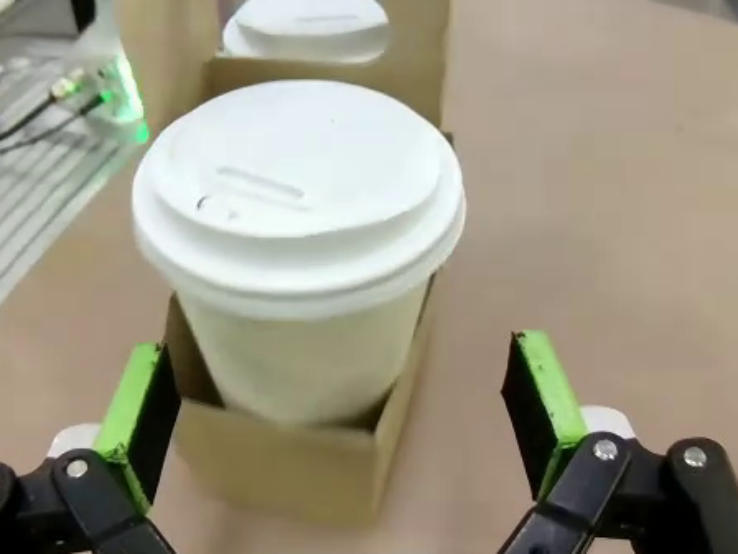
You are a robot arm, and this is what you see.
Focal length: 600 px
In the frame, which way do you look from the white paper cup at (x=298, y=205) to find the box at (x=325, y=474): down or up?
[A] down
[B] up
A
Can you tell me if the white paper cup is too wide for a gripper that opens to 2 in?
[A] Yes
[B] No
A
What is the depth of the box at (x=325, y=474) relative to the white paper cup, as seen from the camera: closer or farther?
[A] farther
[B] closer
A
